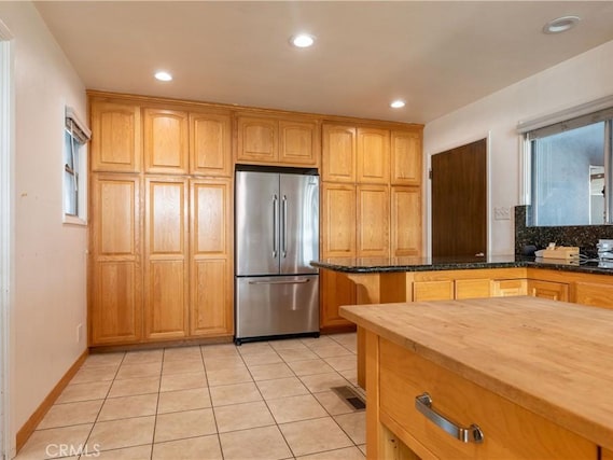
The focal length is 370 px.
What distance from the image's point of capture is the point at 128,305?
3.52 m

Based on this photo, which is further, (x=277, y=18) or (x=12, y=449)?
(x=277, y=18)

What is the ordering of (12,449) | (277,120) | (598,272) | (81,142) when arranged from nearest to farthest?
(12,449), (598,272), (81,142), (277,120)

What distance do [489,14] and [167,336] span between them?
3.65m

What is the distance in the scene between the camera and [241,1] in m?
2.12

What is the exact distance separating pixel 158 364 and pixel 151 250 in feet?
3.48

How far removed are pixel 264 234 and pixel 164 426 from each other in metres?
2.04

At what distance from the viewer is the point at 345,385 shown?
2.74m

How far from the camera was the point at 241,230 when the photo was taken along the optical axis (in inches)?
148

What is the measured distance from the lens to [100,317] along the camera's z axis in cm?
344

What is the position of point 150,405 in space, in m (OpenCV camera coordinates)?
(-1.01, 1.13, 2.41)

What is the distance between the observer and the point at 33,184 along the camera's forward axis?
2130mm

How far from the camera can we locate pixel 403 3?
215 cm

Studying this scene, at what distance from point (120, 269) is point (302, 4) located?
2.75m

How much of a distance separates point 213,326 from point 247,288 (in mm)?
512

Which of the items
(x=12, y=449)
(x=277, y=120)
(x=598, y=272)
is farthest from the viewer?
(x=277, y=120)

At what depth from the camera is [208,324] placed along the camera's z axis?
147 inches

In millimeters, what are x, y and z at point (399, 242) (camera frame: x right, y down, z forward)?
(1097, 154, 4457)

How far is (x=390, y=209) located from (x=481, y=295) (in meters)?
2.10

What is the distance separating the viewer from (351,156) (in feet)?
14.0

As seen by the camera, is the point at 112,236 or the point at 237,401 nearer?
the point at 237,401

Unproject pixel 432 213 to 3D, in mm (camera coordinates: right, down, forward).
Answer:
(1480, -189, 4422)
